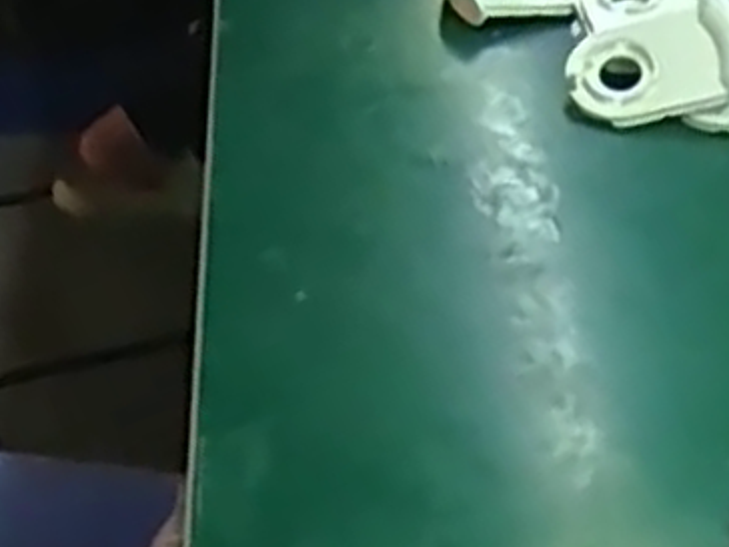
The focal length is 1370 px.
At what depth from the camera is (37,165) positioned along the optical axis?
1.862 metres

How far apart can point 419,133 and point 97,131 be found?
1.133 meters

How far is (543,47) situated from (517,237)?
182 millimetres

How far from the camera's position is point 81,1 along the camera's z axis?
1.259 meters

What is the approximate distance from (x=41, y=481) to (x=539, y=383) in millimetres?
876

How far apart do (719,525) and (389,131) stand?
27.4 centimetres

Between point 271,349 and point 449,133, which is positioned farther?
point 449,133

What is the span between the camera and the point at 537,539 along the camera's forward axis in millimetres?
464

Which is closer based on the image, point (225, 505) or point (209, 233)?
point (225, 505)

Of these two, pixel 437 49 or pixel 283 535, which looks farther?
pixel 437 49

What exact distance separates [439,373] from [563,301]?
0.228ft

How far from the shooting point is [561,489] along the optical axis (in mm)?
480

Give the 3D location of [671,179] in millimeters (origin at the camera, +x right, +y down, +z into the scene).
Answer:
(145, -44, 636)

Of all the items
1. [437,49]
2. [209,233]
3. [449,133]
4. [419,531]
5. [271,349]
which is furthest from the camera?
[437,49]

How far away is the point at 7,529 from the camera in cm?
132.5

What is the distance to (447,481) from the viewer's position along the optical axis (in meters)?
0.482

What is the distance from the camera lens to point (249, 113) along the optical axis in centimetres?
66.6

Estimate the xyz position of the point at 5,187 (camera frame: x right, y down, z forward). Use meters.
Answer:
(-0.478, -0.115, 1.873)

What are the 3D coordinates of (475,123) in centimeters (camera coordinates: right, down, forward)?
(5.4, -7.4, 66.7)

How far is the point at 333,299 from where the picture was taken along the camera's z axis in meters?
0.561

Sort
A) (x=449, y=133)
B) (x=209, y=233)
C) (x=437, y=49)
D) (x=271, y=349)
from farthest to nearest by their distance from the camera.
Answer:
(x=437, y=49) > (x=449, y=133) > (x=209, y=233) > (x=271, y=349)

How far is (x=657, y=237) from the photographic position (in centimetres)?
59.8

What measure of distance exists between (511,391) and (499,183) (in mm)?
139
